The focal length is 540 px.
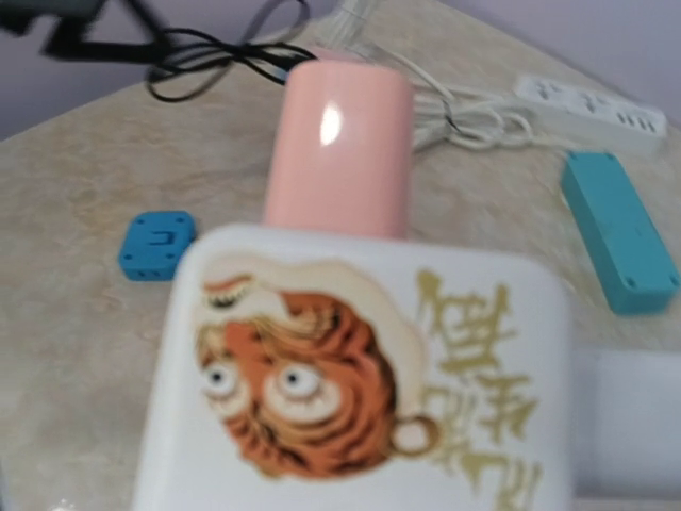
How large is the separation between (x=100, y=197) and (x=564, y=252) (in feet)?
1.39

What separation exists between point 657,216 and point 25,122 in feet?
2.33

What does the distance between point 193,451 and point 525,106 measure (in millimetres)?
529

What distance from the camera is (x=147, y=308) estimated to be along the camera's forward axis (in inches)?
15.97

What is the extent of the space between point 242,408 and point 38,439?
1.143ft

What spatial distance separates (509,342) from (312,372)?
25 millimetres

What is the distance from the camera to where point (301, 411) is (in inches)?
2.45

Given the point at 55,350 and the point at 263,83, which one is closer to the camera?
the point at 55,350

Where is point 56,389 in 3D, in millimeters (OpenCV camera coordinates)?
(-200, 96, 359)

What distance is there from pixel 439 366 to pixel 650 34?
0.62m

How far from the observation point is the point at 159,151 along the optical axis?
0.54m

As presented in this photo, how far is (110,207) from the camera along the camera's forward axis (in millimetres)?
488

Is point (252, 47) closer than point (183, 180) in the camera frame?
Yes

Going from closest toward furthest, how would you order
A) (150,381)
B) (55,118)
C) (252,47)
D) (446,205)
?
(150,381), (252,47), (446,205), (55,118)

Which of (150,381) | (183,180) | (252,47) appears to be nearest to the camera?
(150,381)

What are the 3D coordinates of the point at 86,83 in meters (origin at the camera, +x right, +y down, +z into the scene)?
(-0.312, -0.217, 0.630)

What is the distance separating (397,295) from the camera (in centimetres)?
6.7

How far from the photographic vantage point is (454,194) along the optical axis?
47.4cm

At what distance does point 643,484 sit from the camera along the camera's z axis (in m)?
0.07

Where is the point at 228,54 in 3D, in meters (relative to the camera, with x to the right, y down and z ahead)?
(-0.092, -0.173, 0.447)

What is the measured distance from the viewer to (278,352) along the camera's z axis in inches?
2.54

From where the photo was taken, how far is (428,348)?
0.07 metres

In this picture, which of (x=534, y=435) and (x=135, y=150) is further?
(x=135, y=150)
